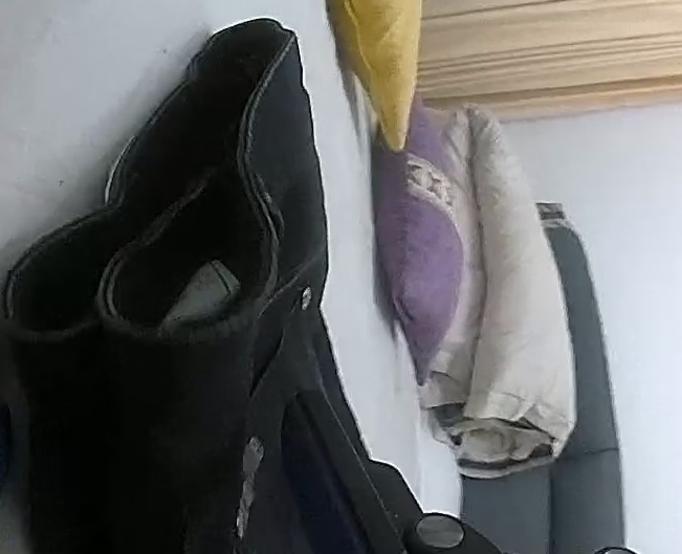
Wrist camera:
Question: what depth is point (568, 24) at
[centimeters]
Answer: 245 cm

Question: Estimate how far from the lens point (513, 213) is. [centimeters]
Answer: 177 cm

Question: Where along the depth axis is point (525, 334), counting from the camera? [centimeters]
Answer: 161 cm

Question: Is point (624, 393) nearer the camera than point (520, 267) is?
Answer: No

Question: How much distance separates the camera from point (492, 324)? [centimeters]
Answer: 164 cm

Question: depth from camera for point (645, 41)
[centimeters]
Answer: 251 cm

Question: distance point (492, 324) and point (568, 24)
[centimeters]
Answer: 151 cm

